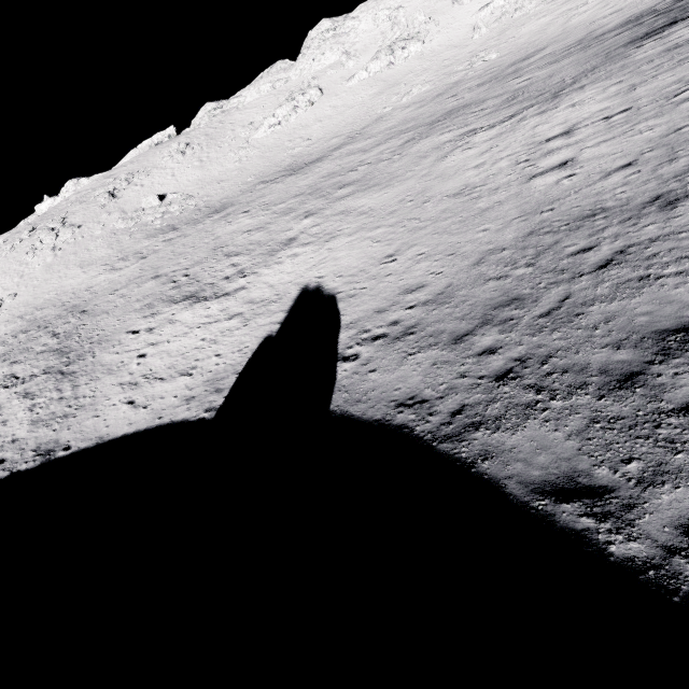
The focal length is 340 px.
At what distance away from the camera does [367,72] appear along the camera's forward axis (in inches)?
1957

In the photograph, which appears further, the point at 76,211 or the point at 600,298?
the point at 76,211

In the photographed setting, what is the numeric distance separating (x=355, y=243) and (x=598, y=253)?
12.1m

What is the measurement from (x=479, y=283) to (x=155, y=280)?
25655mm

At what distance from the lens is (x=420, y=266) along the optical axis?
14.3 metres

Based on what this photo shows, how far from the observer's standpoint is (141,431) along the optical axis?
47.2 ft

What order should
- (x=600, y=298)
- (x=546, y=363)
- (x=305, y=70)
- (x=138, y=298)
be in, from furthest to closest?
(x=305, y=70) > (x=138, y=298) > (x=600, y=298) > (x=546, y=363)

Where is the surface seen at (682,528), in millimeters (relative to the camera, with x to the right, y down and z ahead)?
(4340, 2360, 4430)

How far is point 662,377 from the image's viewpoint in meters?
6.02

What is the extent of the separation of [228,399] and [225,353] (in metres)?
3.83

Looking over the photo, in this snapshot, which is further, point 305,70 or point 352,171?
point 305,70

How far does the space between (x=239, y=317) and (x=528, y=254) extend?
1429cm

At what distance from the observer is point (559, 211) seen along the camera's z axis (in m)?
11.9

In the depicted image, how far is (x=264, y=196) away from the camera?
34438 mm

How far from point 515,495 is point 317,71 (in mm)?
70902

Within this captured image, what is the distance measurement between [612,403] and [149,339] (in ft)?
72.7

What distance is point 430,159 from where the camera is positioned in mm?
22484

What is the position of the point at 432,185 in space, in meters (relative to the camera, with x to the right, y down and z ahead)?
(4.97, -9.00, 19.52)

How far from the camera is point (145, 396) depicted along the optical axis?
1644 centimetres

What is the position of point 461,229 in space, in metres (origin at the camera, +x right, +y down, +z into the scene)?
(4.97, -4.88, 14.67)

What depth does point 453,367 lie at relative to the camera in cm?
920

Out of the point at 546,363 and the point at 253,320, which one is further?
the point at 253,320

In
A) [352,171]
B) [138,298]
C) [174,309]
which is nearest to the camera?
[174,309]
